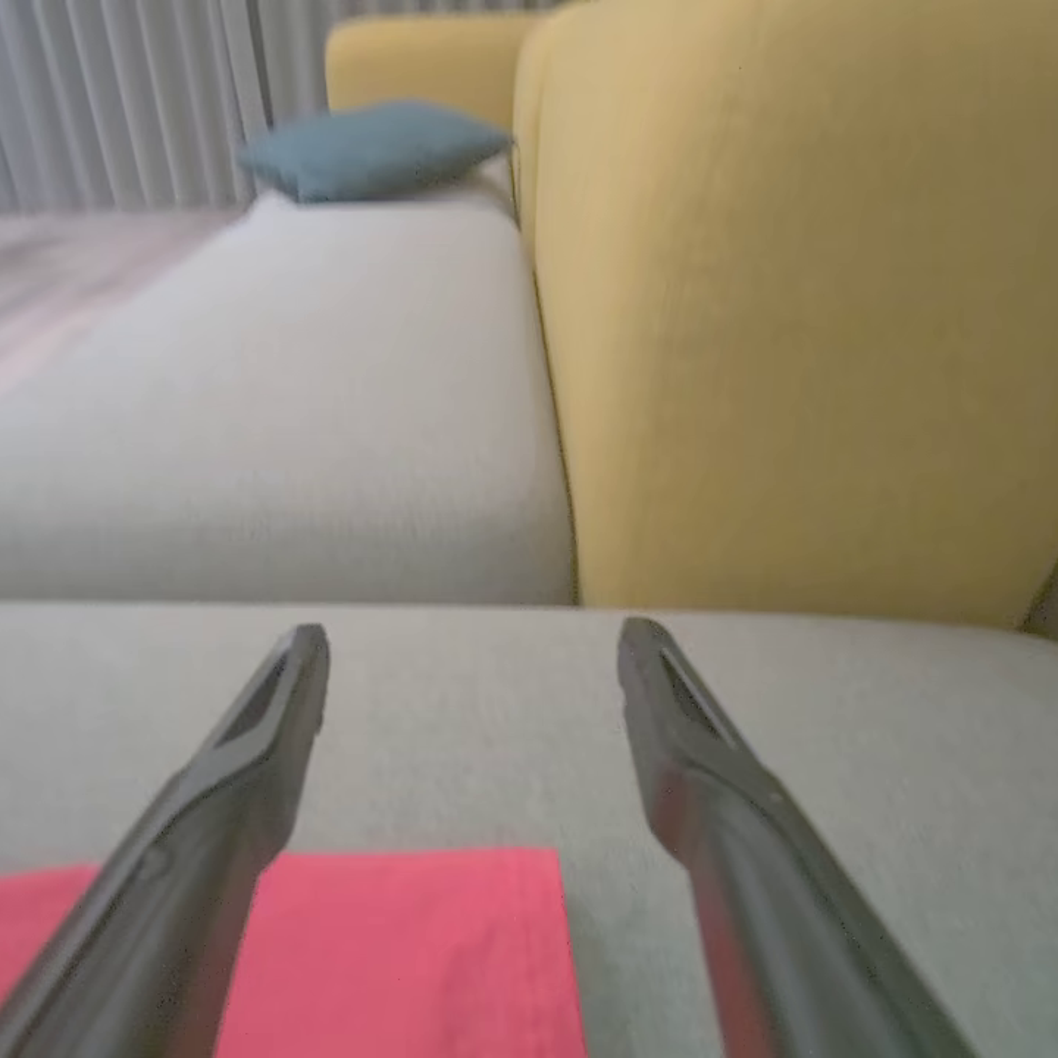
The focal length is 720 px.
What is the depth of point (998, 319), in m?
0.36
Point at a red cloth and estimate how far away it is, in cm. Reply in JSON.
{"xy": [406, 952], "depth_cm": 21.4}
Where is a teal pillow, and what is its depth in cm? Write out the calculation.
Pixel: (353, 156)
Endpoints: (252, 174), (500, 129)
Size in the image = sqrt((500 - 252)^2 + (174 - 129)^2) = 252 px
True size: about 53.2 cm
Depth = focal length * true size / size in the image = 720 * 53.2 / 252 = 152.0 cm
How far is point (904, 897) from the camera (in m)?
0.25
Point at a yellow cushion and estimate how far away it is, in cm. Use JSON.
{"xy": [882, 200], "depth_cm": 33.8}
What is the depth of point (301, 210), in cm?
135.4
